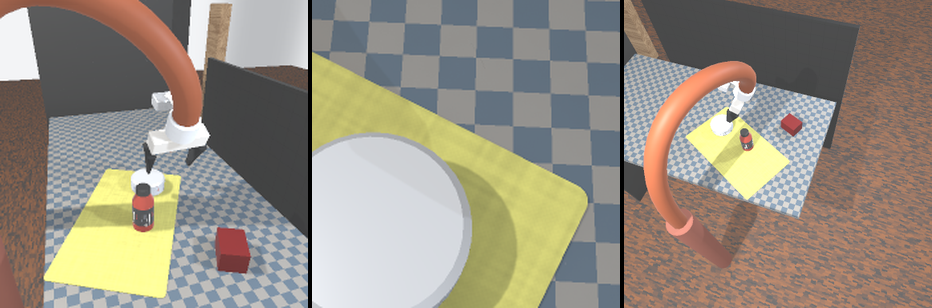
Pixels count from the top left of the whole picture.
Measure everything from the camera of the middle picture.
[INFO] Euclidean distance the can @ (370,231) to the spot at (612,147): 5.3 inches.
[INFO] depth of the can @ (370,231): 7.7 inches.
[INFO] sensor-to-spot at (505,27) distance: 11.2 inches.
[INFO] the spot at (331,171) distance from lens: 8.1 inches.
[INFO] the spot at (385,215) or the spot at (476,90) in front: The spot at (385,215).
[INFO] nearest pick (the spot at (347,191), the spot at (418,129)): The spot at (347,191).
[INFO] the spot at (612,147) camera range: 10.3 inches.
